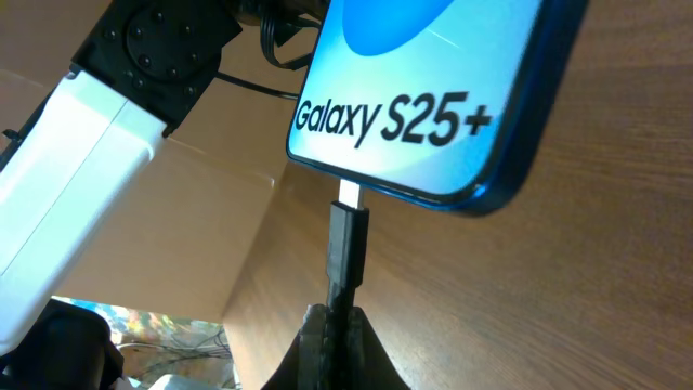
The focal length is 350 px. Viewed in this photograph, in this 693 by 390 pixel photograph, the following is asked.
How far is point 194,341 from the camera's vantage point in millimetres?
2194

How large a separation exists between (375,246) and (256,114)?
0.48m

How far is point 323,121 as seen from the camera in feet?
0.29

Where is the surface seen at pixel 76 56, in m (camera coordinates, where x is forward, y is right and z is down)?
(0.182, -0.139, -0.071)

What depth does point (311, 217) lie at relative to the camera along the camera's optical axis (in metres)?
0.69

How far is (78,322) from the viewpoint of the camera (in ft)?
0.91

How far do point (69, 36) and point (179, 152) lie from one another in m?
0.27

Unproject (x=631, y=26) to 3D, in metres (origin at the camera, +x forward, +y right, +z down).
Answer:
(0.318, 0.263, -0.152)

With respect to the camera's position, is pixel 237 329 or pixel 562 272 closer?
pixel 562 272

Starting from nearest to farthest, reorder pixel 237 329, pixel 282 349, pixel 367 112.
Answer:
pixel 367 112 < pixel 282 349 < pixel 237 329

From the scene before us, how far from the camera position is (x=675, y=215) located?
248 mm

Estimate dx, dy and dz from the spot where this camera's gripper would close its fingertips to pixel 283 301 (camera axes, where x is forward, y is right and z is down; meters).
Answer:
(0.571, -0.114, 0.170)

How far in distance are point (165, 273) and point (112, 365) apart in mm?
552

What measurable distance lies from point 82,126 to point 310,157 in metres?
0.17

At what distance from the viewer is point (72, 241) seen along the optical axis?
0.665 feet

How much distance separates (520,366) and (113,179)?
0.34 meters

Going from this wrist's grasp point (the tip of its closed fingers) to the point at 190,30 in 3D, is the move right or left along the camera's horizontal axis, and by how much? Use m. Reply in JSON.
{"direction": "left", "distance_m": 0.084}

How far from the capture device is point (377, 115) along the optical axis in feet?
0.23

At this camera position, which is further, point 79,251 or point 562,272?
point 562,272

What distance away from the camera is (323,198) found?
0.68 m

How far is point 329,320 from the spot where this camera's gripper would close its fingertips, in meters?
0.01

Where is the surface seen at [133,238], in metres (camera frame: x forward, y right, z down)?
(0.766, -0.460, 0.099)

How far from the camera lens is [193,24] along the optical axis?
19.2 centimetres

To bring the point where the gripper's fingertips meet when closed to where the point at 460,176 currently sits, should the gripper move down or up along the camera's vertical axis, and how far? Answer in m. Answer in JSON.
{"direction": "up", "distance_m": 0.037}

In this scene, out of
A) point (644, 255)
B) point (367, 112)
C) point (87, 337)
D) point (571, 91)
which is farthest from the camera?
point (571, 91)

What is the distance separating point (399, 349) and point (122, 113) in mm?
362

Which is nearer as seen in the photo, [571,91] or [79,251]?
[79,251]
